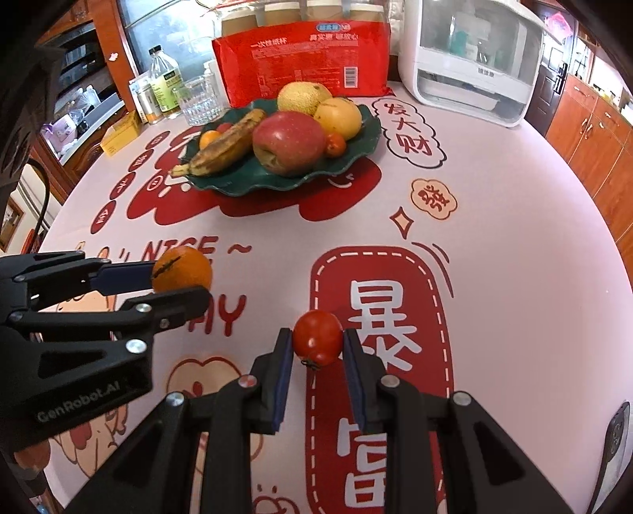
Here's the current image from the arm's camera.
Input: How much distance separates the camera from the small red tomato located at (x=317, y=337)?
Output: roughly 10.9 centimeters
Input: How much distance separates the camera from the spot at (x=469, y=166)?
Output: roughly 23.2 centimeters
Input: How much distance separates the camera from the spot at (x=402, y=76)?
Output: roughly 33.8 centimeters
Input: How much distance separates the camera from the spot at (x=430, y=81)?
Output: roughly 27.7 centimeters
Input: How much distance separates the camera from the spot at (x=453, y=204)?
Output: roughly 20.2 centimeters
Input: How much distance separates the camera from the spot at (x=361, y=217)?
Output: roughly 19.9 centimeters
